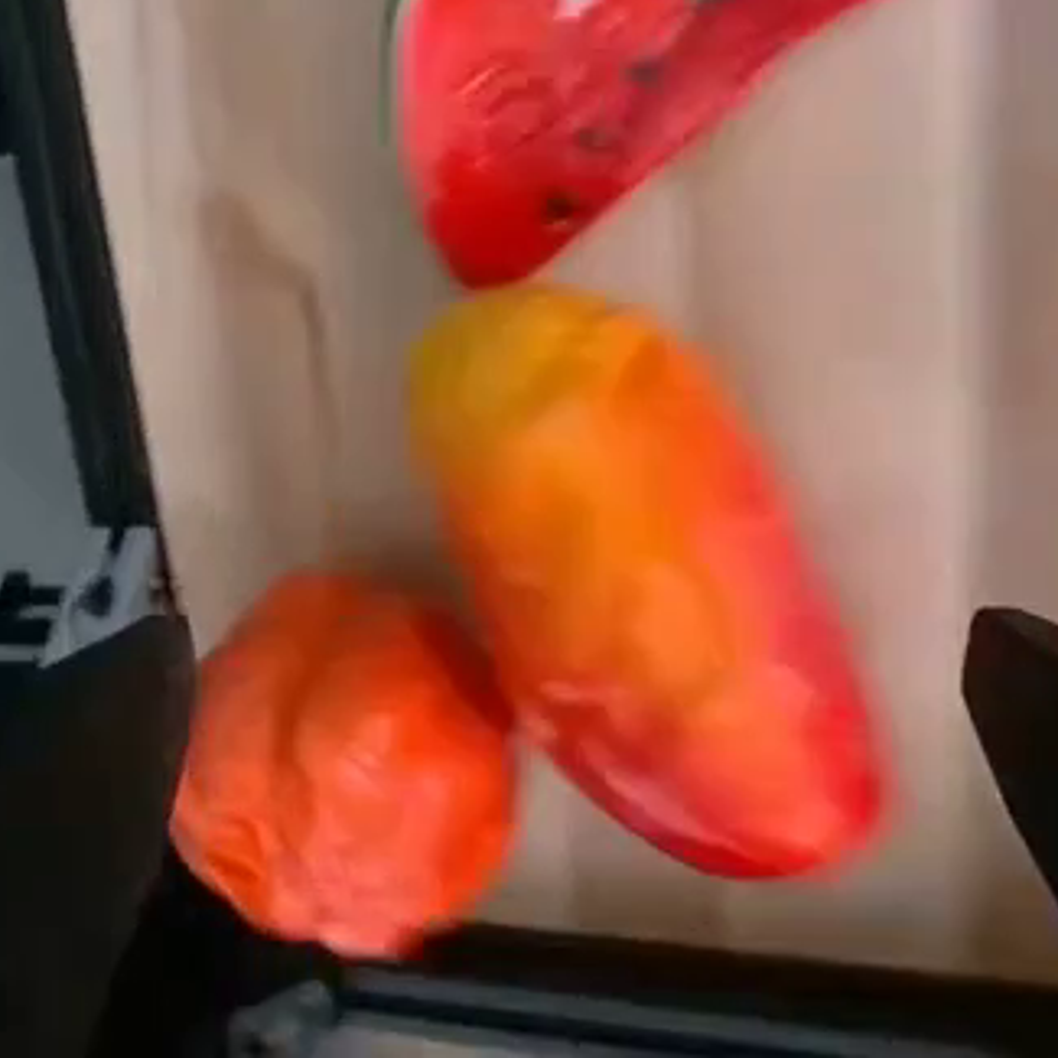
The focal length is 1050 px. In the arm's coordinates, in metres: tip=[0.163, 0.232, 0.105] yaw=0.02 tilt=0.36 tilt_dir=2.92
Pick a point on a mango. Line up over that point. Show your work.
Mango: at (649, 577)
Where the gripper would land: (702, 485)
Error right in the image ≈ -0.007 m
Error up in the image ≈ -0.014 m
Image right, in the arm's axes = (cos(yaw), sin(yaw)) = (cos(0.02), sin(0.02)) = (1.000, 0.020)
Image up, in the arm's axes = (-sin(yaw), cos(yaw)) = (-0.020, 1.000)
Move = error right × image right + error up × image up = -0.007 × (1.000, 0.020) + (-0.014) × (-0.020, 1.000) = (-0.007, -0.014) m
Goal = tip + move = (0.163, 0.232) + (-0.007, -0.014) = (0.156, 0.218) m
Length of the move = √((-0.007)² + (-0.014)²) = 0.016 m
Already lined up (within 0.02 m)? 0.016 < 0.02, so yes
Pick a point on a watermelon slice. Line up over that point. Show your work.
Watermelon slice: at (659, 34)
Where the gripper would land: (702, 485)
Error right in the image ≈ -0.017 m
Error up in the image ≈ 0.071 m
Image right, in the arm's axes = (cos(yaw), sin(yaw)) = (cos(0.02), sin(0.02)) = (1.000, 0.020)
Image up, in the arm's axes = (-sin(yaw), cos(yaw)) = (-0.020, 1.000)
Move = error right × image right + error up × image up = -0.017 × (1.000, 0.020) + 0.071 × (-0.020, 1.000) = (-0.018, 0.071) m
Goal = tip + move = (0.163, 0.232) + (-0.018, 0.071) = (0.145, 0.303) m
Length of the move = √((-0.018)² + 0.071²) = 0.073 m
Already lined up (within 0.02 m)? 0.073 ≥ 0.02, so no
